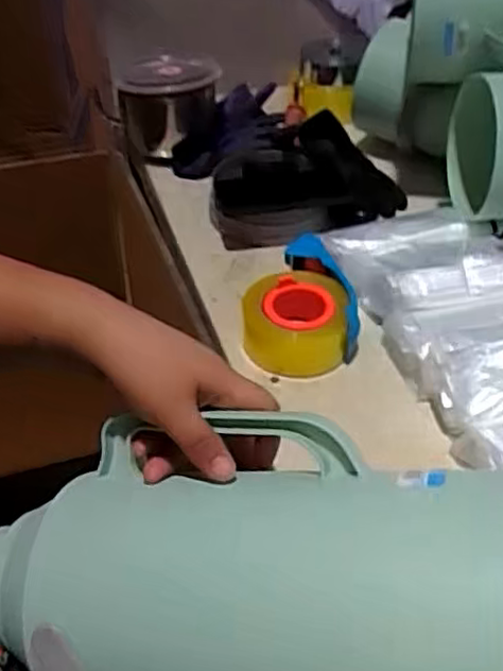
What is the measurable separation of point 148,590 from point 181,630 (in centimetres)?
3.2

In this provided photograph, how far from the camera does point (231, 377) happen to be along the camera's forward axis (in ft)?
1.428

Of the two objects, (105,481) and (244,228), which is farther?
(244,228)

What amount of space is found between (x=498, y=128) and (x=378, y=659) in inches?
23.72

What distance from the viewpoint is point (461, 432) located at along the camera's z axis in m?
0.645

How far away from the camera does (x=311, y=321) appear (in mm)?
710

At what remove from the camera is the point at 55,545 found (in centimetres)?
45.9

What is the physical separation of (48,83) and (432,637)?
1467 millimetres

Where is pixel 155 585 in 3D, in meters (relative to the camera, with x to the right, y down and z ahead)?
(-0.059, 0.153, 0.433)

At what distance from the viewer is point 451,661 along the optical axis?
341mm

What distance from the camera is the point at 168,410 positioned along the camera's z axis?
417mm

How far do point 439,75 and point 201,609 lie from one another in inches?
26.74

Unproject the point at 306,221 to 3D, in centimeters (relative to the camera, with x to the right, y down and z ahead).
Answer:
(6.5, -13.5, 86.5)

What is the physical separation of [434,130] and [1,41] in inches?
36.70

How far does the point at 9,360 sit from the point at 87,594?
15.5 cm

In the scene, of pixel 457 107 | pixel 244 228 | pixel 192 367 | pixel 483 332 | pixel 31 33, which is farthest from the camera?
pixel 31 33

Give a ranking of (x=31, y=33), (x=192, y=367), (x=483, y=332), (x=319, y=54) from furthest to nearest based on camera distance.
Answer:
(x=31, y=33) > (x=319, y=54) > (x=483, y=332) > (x=192, y=367)

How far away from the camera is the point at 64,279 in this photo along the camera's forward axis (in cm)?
42.9

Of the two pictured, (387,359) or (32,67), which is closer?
(387,359)

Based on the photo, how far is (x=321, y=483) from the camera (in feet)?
1.339

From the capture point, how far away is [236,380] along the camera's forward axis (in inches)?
17.20

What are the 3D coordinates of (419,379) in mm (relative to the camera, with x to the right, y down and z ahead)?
(162, 43, 698)

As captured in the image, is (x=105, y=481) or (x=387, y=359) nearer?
(x=105, y=481)
